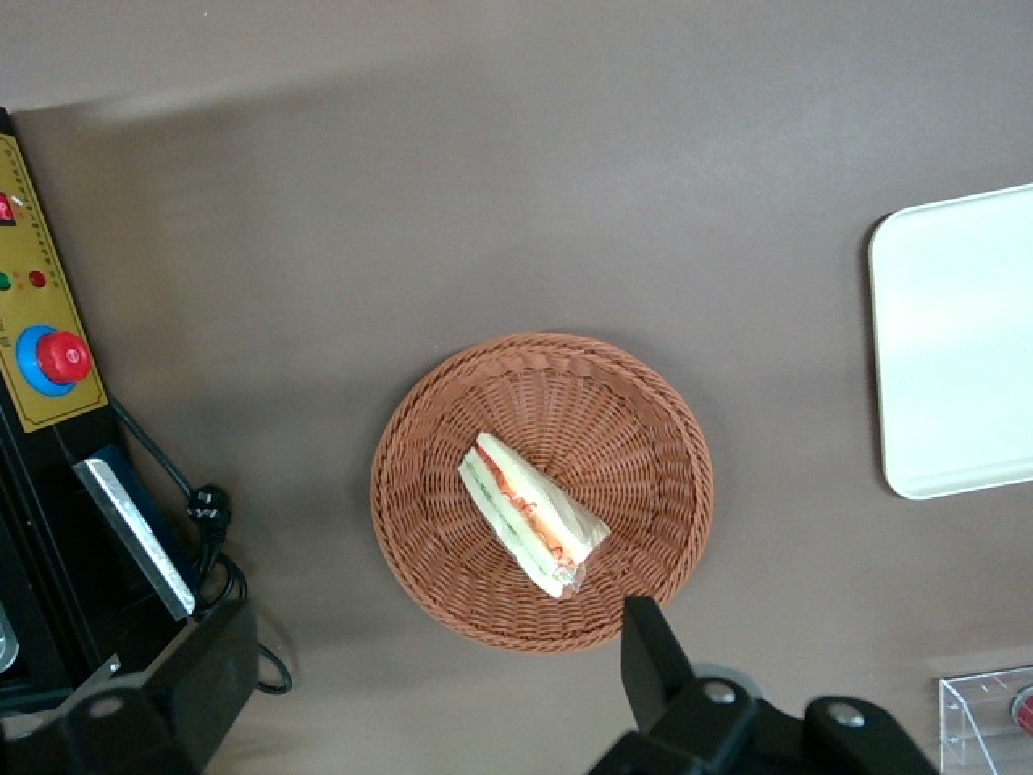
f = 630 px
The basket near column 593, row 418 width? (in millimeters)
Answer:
293 mm
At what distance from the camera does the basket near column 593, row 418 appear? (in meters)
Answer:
0.563 m
